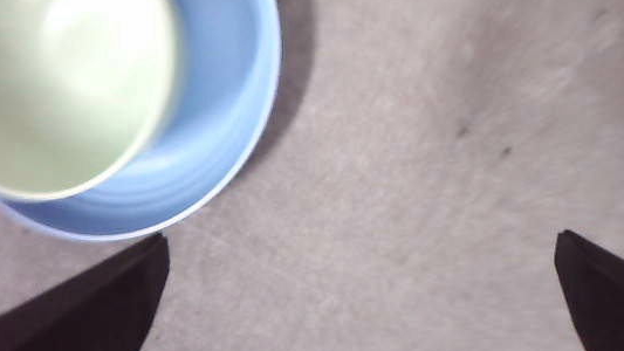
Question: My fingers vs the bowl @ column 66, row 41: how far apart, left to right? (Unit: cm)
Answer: 16.3cm to the left

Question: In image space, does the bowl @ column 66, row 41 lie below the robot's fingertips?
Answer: No

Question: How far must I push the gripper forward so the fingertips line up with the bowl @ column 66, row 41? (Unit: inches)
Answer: Approx. 7.3in

